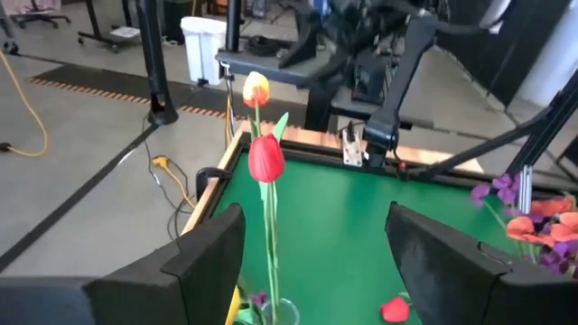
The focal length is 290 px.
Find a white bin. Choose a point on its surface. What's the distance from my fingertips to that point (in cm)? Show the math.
Where the fingertips would meet: pixel (318, 216), depth ≈ 11.0 cm
White bin: pixel (203, 47), depth ≈ 290.3 cm
Forward = object depth - fingertip depth = 290.3 - 11.0 = 279.3 cm
Right of the fingertips ≈ -88.6 cm
Down from the fingertips ≈ -119.5 cm
Straight-line distance = √(forward² + right² + down²) = √(279.3² + (-88.6)² + (-119.5)²) = 316.4 cm
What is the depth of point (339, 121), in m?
1.04
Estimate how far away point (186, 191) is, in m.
1.82
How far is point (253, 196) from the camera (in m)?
0.68
